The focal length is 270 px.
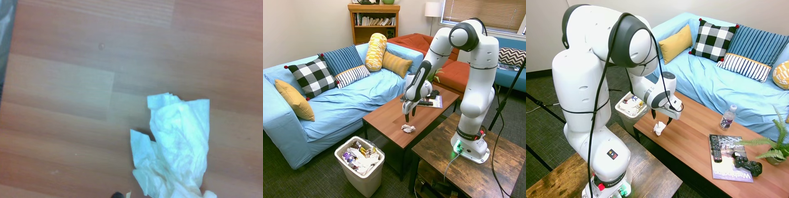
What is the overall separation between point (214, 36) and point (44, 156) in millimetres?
237

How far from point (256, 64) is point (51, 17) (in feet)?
0.773

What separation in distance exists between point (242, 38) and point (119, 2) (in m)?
0.142

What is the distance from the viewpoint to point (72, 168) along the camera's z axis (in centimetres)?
32.1

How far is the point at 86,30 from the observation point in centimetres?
31.3

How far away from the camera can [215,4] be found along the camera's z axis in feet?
0.979

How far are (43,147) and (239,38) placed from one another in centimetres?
25.4

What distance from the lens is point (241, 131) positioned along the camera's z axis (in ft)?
0.980

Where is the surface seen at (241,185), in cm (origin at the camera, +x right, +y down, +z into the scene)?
(12.2, 9.6, 30.0)

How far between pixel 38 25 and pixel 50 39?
2.1 cm

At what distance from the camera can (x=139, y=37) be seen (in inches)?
12.10

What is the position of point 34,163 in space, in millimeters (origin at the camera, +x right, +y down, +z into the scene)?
(-114, 76, 325)

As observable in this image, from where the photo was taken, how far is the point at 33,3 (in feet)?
1.043

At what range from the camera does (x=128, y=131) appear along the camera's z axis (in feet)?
1.027

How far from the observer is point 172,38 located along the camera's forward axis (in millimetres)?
304

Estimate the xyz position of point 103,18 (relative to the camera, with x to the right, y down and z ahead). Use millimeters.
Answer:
(-31, -90, 311)

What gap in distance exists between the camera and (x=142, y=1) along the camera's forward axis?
0.306 m

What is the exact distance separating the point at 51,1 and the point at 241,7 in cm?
21.2
